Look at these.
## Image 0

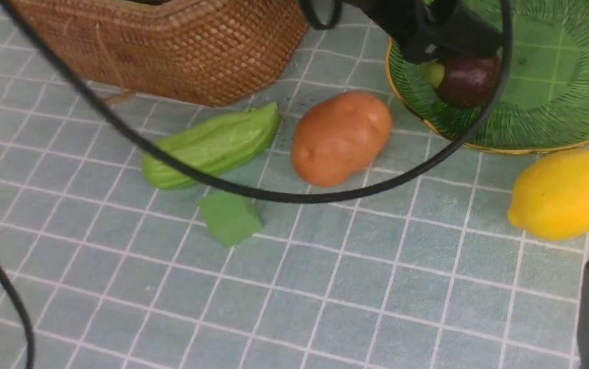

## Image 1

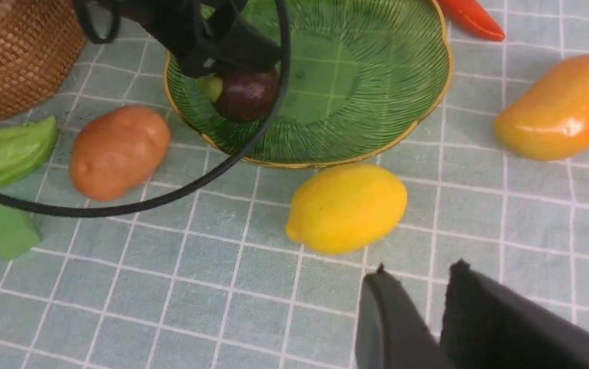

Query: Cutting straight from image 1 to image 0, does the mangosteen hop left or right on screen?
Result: Right
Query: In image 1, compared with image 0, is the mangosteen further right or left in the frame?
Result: Left
